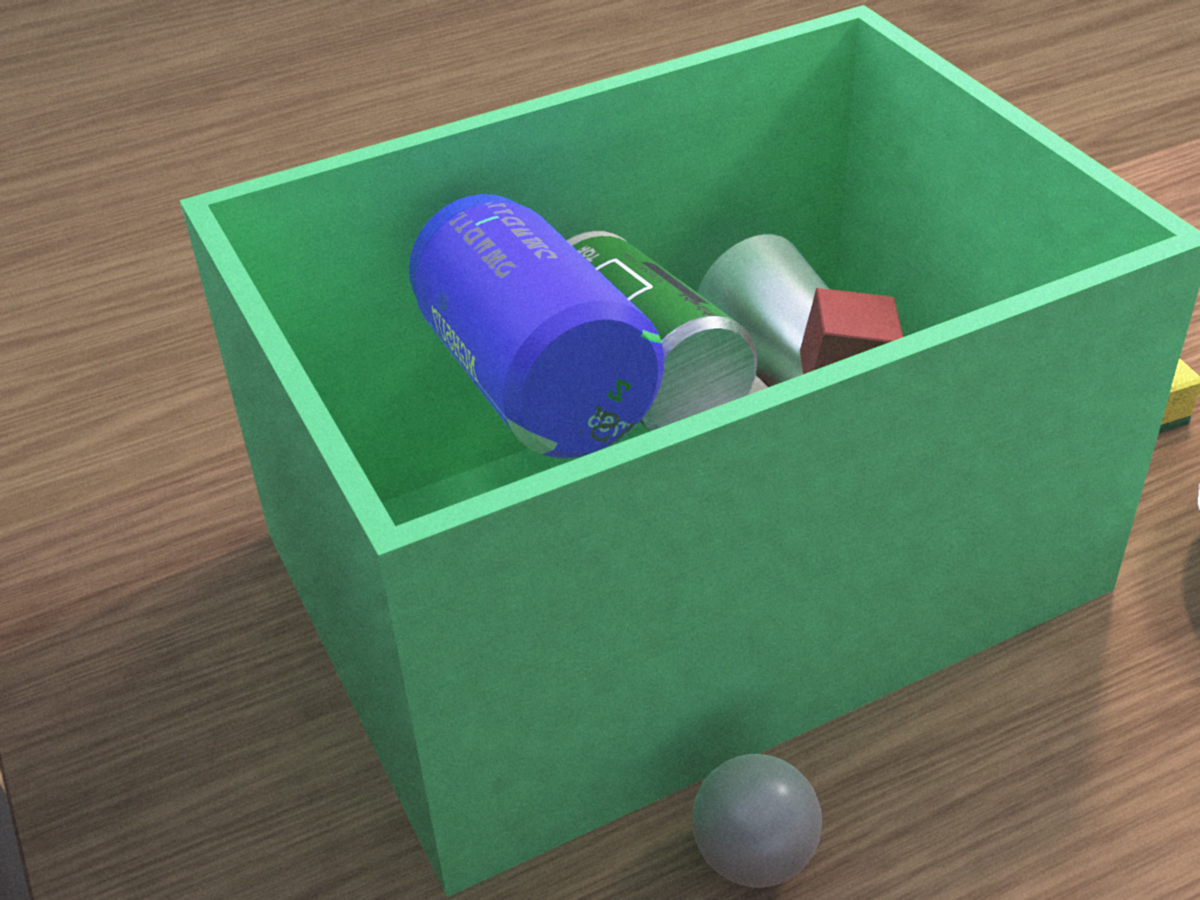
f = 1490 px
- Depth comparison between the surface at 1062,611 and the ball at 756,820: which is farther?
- the surface at 1062,611
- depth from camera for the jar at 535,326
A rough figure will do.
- about 25 inches
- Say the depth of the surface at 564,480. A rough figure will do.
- about 21 inches
